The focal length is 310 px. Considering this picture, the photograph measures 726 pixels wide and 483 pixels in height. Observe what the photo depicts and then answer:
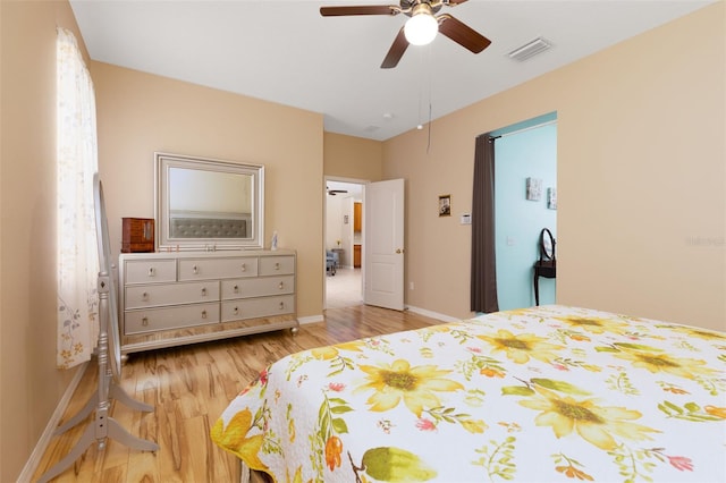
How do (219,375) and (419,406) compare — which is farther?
(219,375)

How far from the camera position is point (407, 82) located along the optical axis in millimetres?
3350

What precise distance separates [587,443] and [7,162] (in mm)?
2268

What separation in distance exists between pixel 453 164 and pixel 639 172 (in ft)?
6.52

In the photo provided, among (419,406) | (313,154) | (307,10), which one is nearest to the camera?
(419,406)

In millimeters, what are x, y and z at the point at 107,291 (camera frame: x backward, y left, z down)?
(-1577, 1300, 257)

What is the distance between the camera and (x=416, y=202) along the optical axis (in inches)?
188

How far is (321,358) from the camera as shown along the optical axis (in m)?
1.12

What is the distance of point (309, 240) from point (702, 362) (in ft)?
11.9

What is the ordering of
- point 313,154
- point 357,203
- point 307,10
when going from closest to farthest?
point 307,10
point 313,154
point 357,203

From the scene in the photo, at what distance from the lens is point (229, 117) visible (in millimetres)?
3598

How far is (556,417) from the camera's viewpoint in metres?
0.75

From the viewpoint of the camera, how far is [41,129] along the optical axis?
1709 millimetres

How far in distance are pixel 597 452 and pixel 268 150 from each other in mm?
3934

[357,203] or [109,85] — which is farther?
[357,203]

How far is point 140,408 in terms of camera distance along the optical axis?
79.0 inches

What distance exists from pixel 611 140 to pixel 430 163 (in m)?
2.18

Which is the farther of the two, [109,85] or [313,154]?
[313,154]

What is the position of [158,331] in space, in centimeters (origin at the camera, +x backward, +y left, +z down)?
(-285, 188, 83)

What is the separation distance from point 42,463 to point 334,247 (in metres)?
9.42

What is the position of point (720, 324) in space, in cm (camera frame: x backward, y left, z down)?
(-217, -251, 58)

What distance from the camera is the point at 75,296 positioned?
1.97 metres

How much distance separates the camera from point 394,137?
5.16 m
